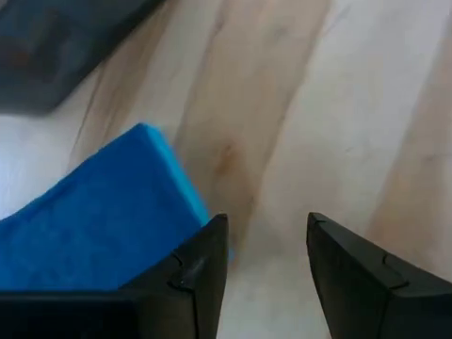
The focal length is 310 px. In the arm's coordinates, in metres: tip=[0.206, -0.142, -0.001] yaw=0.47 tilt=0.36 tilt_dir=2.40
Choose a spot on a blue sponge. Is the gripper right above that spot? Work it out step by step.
Blue sponge: at (78, 234)
Where the gripper would land: (270, 219)
Error right in the image ≈ -0.073 m
Error up in the image ≈ -0.005 m
Image right, in the arm's axes = (cos(yaw), sin(yaw)) = (cos(0.47), sin(0.47)) = (0.892, 0.453)
Image up, in the arm's axes = (-sin(yaw), cos(yaw)) = (-0.453, 0.892)
Move = error right · image right + error up · image up = -0.073 · (0.892, 0.453) + (-0.005) · (-0.453, 0.892) = (-0.063, -0.038) m
Goal = tip + move = (0.206, -0.142) + (-0.063, -0.038) = (0.143, -0.180) m
Length of the move = √((-0.063)² + (-0.038)²) = 0.074 m
Lined up (within 0.02 m)? 0.074 ≥ 0.02, so no
